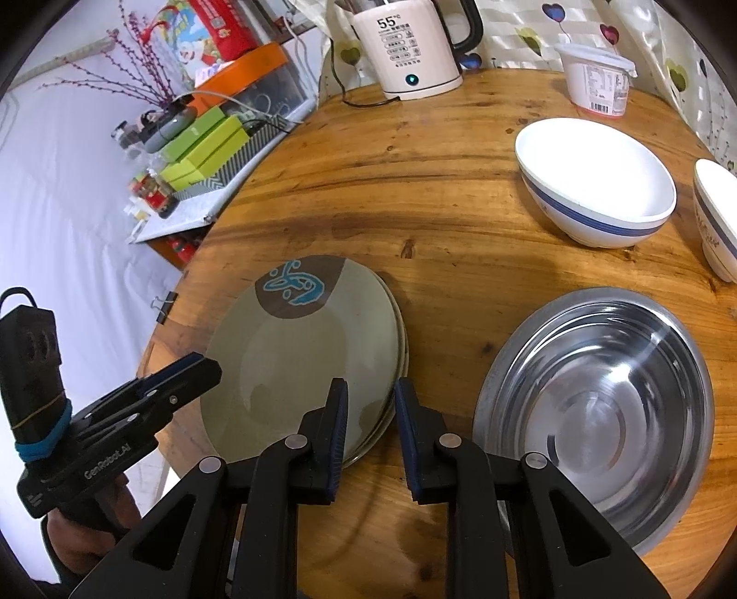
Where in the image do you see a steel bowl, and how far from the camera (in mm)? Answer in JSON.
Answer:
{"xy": [599, 415], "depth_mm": 104}

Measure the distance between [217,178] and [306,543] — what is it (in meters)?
0.572

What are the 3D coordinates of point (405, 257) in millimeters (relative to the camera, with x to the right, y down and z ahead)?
(28, -41, 204)

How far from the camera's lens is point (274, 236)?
0.289 meters

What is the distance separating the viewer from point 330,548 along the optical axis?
124 millimetres

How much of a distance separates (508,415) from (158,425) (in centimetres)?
17.2

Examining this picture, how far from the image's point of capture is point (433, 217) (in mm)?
213

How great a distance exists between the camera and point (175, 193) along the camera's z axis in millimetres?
580

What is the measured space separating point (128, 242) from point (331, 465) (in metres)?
1.182

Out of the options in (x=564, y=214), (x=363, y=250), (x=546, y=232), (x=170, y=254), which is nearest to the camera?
(x=564, y=214)

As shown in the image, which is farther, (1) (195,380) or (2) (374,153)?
(2) (374,153)

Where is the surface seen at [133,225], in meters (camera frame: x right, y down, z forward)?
(-0.885, -0.332, 0.759)

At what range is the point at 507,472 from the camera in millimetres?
67

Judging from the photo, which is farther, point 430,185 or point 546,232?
point 430,185

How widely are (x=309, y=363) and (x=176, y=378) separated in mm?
84

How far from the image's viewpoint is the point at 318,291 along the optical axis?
0.586ft

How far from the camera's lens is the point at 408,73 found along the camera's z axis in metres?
0.318

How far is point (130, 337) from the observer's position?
842 mm
